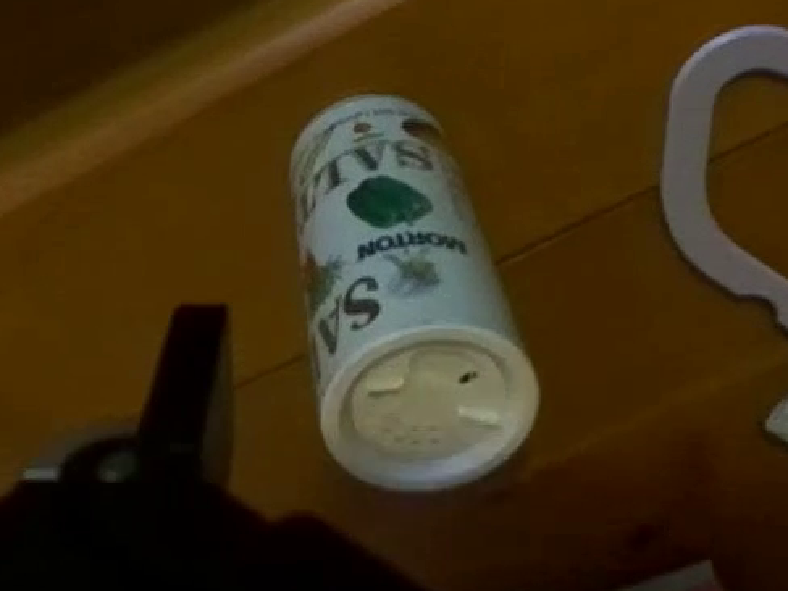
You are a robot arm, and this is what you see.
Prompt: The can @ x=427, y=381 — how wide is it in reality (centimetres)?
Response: Approx. 4 cm

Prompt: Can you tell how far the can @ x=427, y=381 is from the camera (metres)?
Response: Approx. 0.21 m

